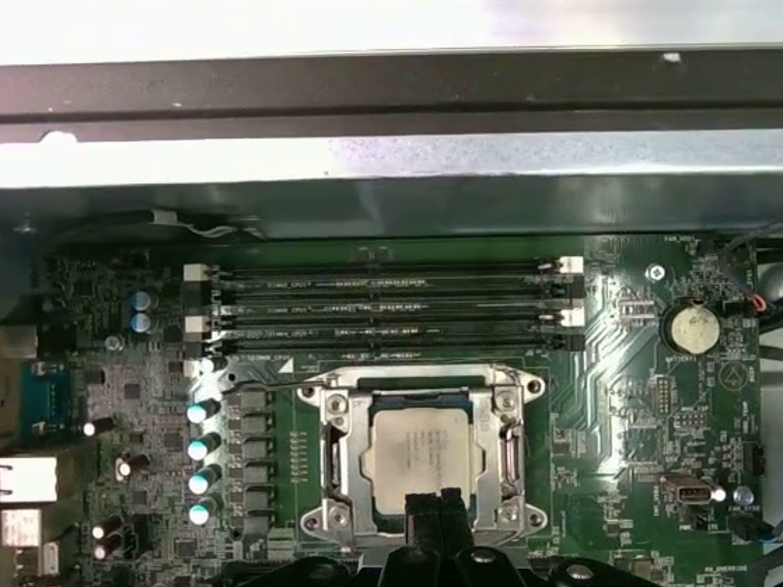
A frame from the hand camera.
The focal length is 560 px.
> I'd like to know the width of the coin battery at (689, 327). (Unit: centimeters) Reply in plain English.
A gripper closing on the coin battery at (689, 327) needs an opening of about 2.3 cm.
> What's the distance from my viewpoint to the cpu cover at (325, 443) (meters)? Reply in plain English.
The cpu cover at (325, 443) sits 0.226 m from the camera.
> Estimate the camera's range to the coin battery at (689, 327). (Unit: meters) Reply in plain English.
In this image, the depth of the coin battery at (689, 327) is roughly 0.226 m.
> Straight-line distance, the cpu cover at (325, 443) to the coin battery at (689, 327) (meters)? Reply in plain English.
Measured point to point, the cpu cover at (325, 443) and the coin battery at (689, 327) are 0.156 m apart.
